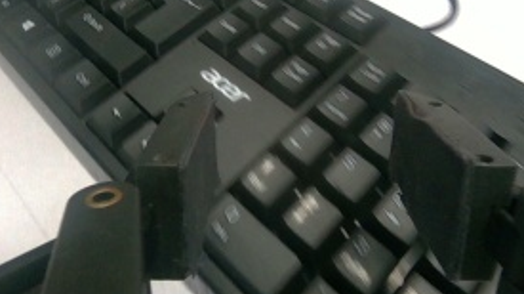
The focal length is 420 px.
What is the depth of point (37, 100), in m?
0.183
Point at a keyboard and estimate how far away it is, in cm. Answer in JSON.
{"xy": [138, 10], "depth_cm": 18.6}
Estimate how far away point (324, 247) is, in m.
0.121
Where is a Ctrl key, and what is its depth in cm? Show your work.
Pixel: (256, 258)
Edges: (227, 271), (267, 229)
Span in the image = sqrt((267 - 227)^2 + (271 - 229)^2) = 58 px
True span ≈ 1.6 cm
Depth = focal length * true span / span in the image = 420 * 1.6 / 58 = 11.6 cm
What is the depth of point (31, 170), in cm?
16.2
